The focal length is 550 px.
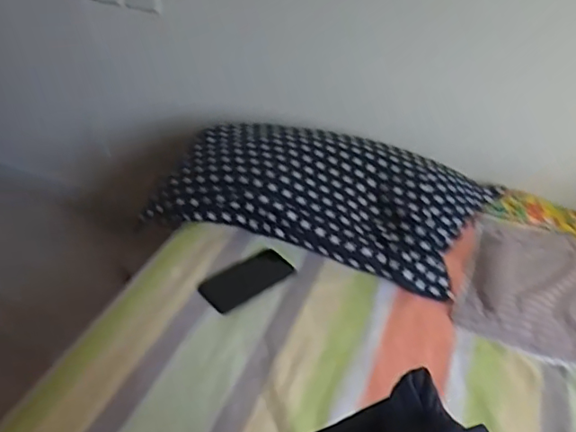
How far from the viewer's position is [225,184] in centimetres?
107.1

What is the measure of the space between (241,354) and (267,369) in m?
0.05

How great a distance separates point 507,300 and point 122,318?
64.3 cm

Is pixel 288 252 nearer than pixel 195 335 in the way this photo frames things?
No

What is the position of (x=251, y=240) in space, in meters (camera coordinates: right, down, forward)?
(-0.069, 0.046, 1.037)

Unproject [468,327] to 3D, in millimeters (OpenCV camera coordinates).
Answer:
(301, 186, 896)

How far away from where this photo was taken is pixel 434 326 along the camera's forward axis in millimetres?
902

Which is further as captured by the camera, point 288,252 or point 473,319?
point 288,252

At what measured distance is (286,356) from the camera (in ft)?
2.73

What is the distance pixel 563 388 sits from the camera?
823mm

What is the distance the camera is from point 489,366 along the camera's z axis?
84.7 centimetres

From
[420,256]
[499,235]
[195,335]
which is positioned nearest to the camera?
[195,335]

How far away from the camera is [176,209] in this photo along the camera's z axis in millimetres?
1091

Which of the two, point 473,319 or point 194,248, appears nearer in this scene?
point 473,319

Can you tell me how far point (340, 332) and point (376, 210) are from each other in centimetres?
29.3

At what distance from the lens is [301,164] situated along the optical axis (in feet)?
3.65

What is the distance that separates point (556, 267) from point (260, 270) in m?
0.55

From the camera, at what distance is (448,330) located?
895mm

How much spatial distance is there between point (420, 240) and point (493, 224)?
0.754 ft

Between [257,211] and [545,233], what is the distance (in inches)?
24.31

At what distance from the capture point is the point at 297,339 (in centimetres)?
85.2

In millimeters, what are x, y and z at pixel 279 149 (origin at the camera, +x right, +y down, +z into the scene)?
(-18, -139, 1150)

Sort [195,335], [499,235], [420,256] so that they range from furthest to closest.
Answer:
[499,235]
[420,256]
[195,335]
